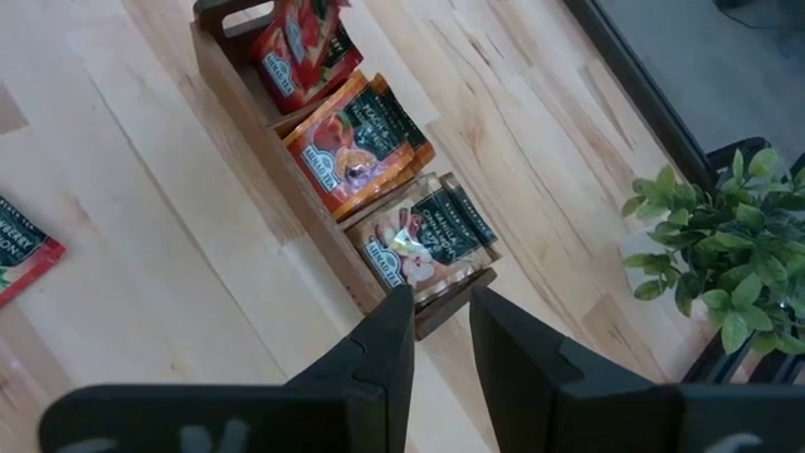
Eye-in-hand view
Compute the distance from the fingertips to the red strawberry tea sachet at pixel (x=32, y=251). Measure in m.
About 0.26 m
